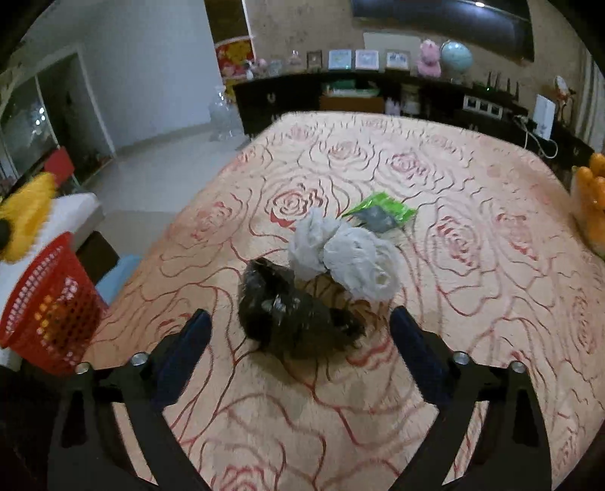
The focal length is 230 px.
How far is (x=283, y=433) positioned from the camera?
4.18 inches

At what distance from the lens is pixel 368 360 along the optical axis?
132mm

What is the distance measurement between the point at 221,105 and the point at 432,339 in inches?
75.62

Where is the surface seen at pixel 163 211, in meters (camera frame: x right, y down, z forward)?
(-0.720, -0.198, 1.073)

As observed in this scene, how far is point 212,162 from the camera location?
53.26 inches

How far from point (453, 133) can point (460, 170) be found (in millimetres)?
177

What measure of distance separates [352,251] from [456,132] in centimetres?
45.3

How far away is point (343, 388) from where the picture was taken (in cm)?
12.2

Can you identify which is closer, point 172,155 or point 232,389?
point 232,389

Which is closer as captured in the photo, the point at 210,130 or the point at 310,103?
the point at 310,103

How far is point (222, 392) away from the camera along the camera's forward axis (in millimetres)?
126

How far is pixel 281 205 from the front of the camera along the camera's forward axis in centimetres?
25.0

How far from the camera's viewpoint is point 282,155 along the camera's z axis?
0.34 meters

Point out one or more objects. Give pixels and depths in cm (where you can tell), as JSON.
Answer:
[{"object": "rose-patterned tablecloth", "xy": [454, 196], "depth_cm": 22.8}, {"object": "red basket", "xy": [45, 310]}, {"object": "crumpled black bag", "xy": [291, 314], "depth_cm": 11.5}, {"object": "green wrapper", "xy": [382, 212], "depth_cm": 18.4}, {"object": "crumpled white bag", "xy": [348, 253], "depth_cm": 14.0}]

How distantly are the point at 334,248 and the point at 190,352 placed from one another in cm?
10.0

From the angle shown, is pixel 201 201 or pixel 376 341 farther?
pixel 201 201

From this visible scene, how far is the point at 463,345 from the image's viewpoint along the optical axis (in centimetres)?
12.3

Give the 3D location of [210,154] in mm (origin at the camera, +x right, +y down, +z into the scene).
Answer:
(-632, -664, 1469)
